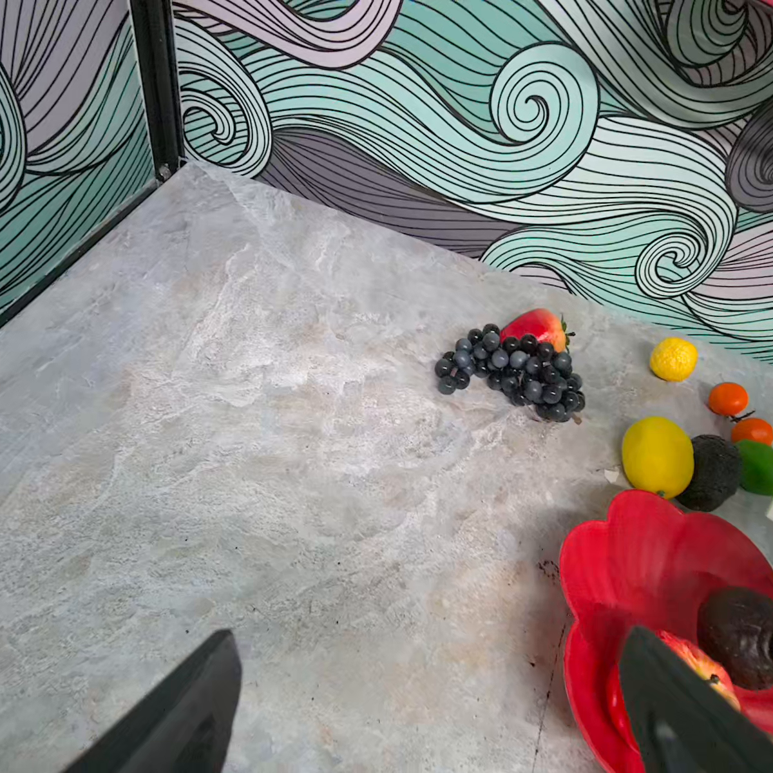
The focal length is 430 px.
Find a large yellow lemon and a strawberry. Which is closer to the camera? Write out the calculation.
Large yellow lemon: pixel (655, 441), depth ≈ 42.1 cm
Strawberry: pixel (539, 320), depth ≈ 50.0 cm
Comparison: 42.1 < 50.0
Closer: large yellow lemon
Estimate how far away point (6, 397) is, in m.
0.31
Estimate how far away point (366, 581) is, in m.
0.31
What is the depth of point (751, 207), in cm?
59.0
